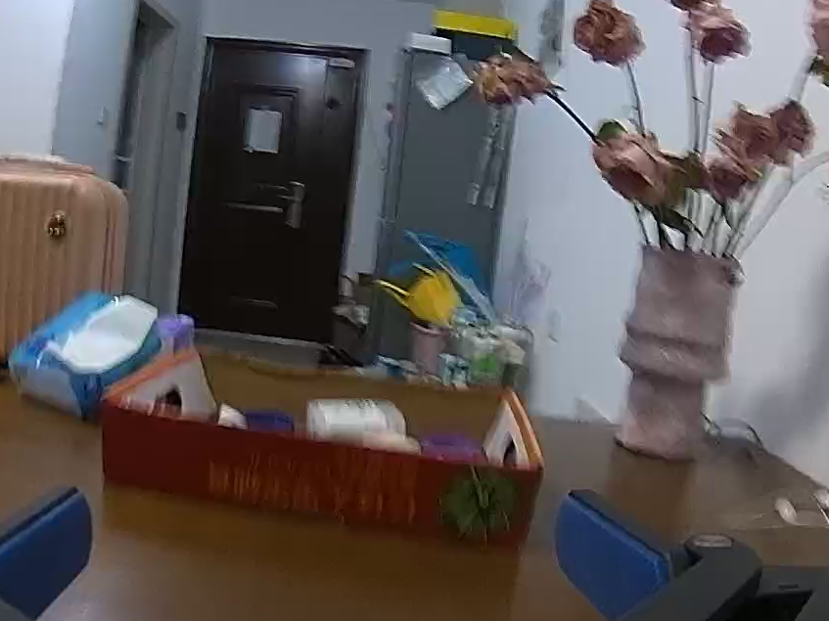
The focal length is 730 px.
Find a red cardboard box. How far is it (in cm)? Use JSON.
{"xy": [325, 484], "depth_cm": 51.1}
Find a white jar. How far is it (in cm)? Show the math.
Position in the image: (356, 418)
Edges: (306, 420), (404, 420)
Size in pixels = 404 - 306 = 98 px
Physical size ≈ 8.9 cm
Depth = focal length × physical size / size in pixels = 730 × 8.9 / 98 = 66.3 cm
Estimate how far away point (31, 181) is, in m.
0.789
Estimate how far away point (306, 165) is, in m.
5.022
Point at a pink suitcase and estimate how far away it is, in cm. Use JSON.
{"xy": [2, 244], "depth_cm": 79.7}
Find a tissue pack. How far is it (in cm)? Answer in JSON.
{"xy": [85, 352], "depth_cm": 69.8}
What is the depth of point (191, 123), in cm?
497.3
